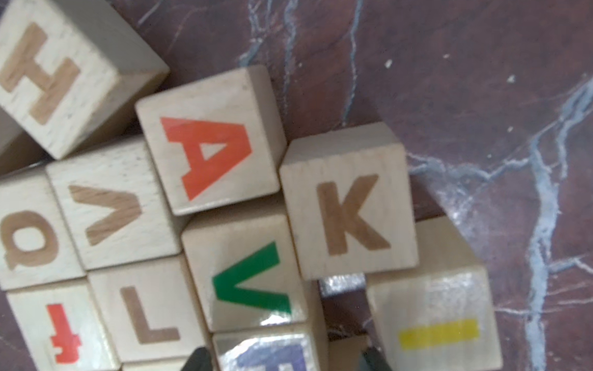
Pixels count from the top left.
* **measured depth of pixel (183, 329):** 4.0 in
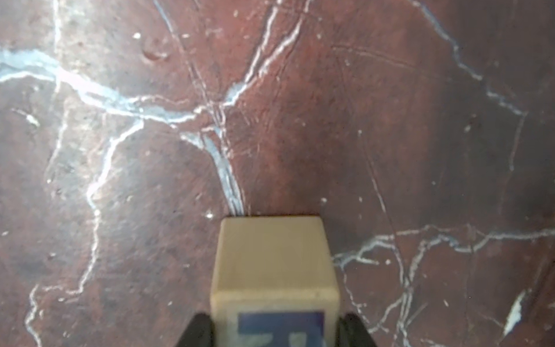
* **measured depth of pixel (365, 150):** 4.4 in
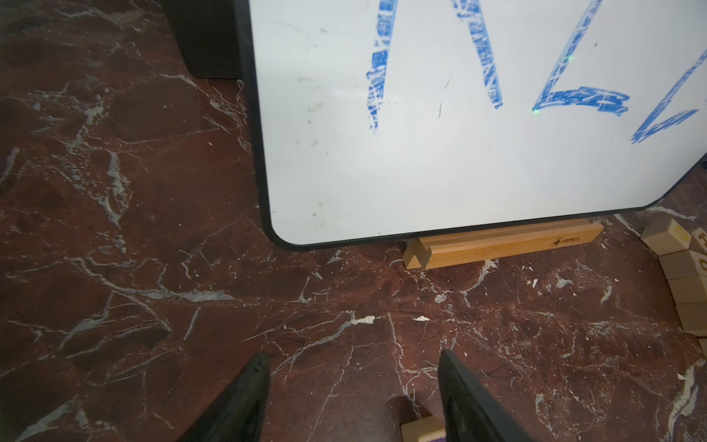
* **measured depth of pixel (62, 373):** 6.1 in
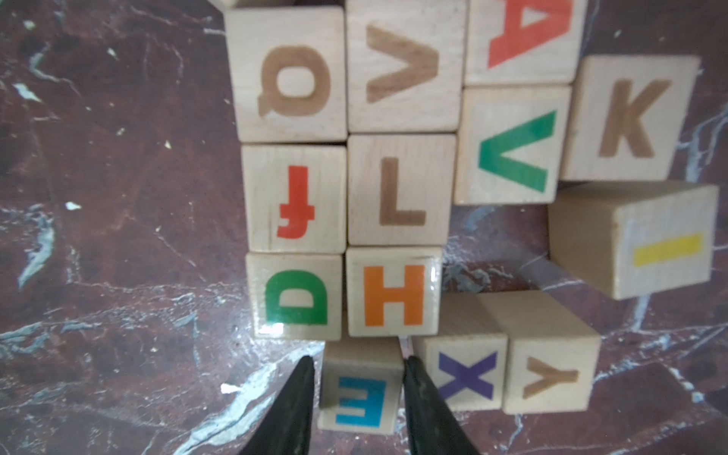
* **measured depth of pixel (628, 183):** 3.3 in
